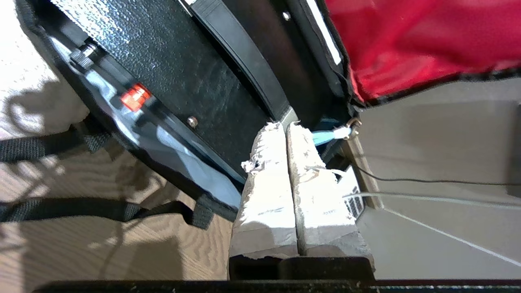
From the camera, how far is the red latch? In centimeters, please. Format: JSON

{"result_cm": 22.9}

